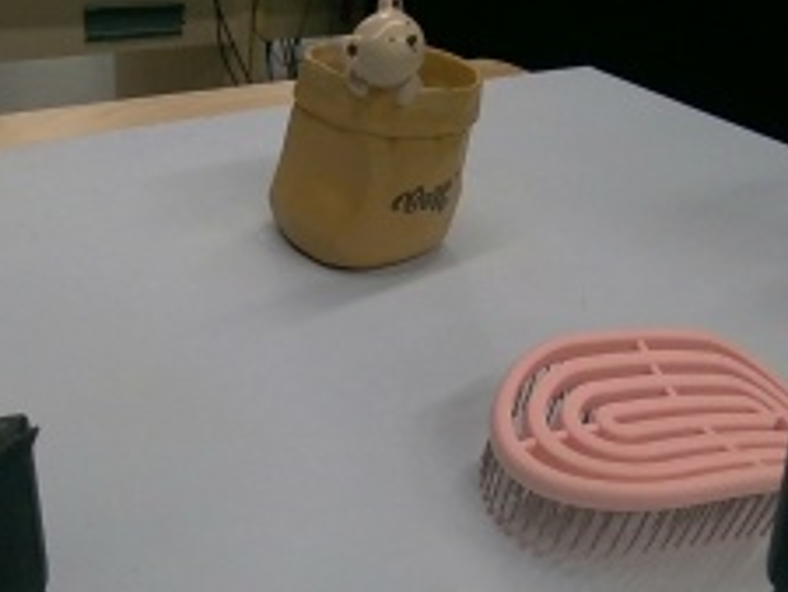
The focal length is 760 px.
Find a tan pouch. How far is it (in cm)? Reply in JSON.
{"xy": [365, 194], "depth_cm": 30.6}
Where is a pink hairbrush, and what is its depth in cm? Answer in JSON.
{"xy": [642, 418], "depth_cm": 22.2}
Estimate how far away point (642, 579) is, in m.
0.216
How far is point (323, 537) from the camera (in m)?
0.212
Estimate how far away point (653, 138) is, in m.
0.537
